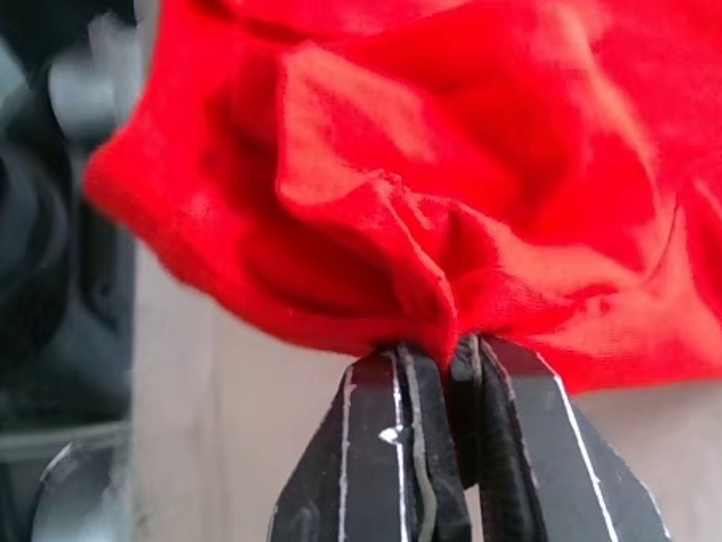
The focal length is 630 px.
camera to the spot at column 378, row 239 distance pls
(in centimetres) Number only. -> 8.9
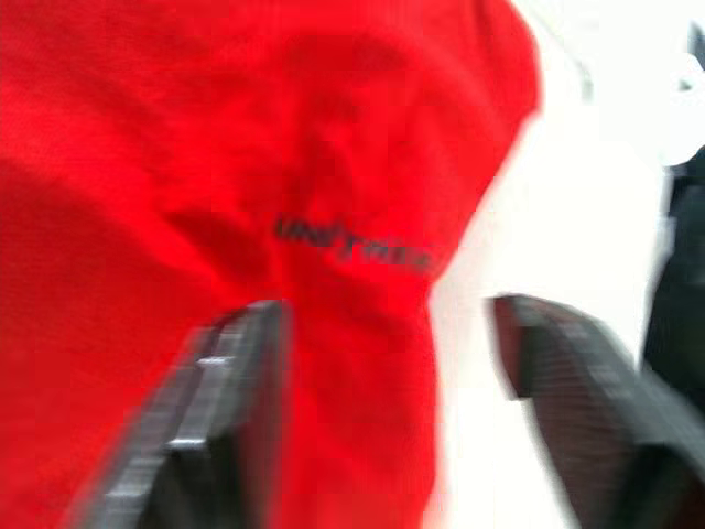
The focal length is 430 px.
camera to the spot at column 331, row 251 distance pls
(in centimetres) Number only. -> 12.7
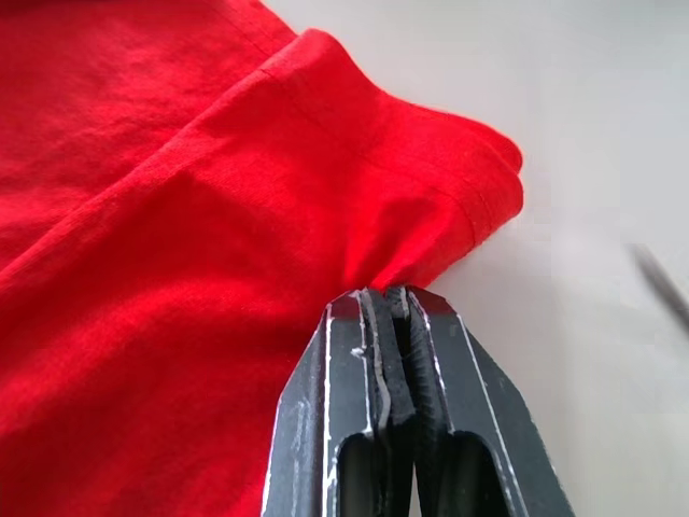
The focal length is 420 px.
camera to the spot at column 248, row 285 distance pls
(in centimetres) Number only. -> 9.6
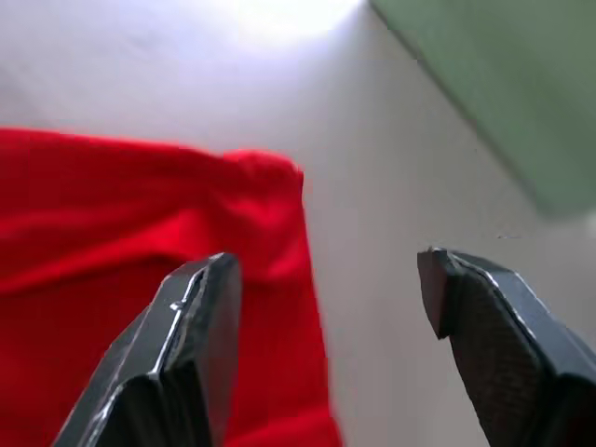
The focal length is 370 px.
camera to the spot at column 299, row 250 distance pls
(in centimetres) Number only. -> 13.3
